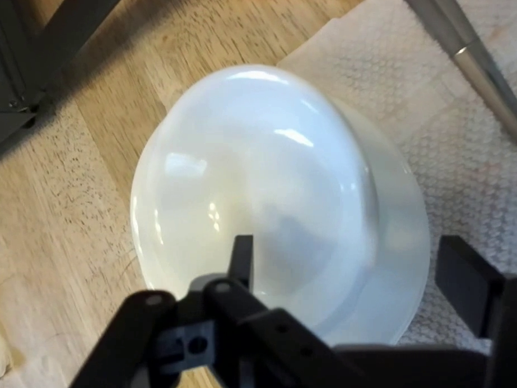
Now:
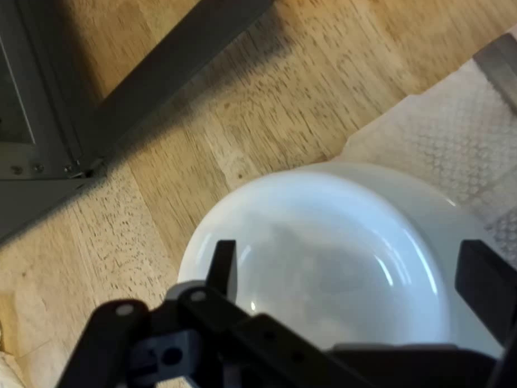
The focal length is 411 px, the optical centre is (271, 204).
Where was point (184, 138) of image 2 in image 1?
[126, 73]
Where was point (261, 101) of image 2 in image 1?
[197, 32]
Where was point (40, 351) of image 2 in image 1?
[4, 287]
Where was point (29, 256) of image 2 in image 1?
out of view
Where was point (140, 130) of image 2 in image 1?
[85, 67]
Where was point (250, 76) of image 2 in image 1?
[185, 7]
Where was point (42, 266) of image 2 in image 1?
[1, 205]
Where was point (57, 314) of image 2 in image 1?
[17, 251]
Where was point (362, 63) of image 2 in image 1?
out of view
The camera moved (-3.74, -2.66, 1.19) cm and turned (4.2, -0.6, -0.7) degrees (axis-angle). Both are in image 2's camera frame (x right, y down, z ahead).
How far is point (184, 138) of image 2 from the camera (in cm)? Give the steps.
In image 1: (126, 73)
Lens distortion: small
Without the rotation = (126, 73) rotated by (-4.2, 0.6, 0.7) degrees = (135, 104)
Disparity in x = 135 - 184 = -49 px
Pixels from centre = 135 - 271 = -136 px
Depth = (focal length * move right - pixels from centre * move ahead) / disparity = (411 * (-3.74) - (-136) * 1.19) / (-49) = (-1537.14 - (-161.84)) / (-49) = -1375.3 / (-49) = 28.1 cm
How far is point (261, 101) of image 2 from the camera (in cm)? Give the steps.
In image 1: (197, 32)
Lens distortion: small
Without the rotation = (197, 32) rotated by (-4.2, 0.6, 0.7) degrees = (205, 66)
Disparity in x = 205 - 261 = -56 px
Pixels from centre = 205 - 271 = -66 px
Depth = (focal length * move right - pixels from centre * move ahead) / disparity = (411 * (-3.74) - (-66) * 1.19) / (-56) = (-1537.14 - (-78.54)) / (-56) = -1458.6 / (-56) = 26.0 cm
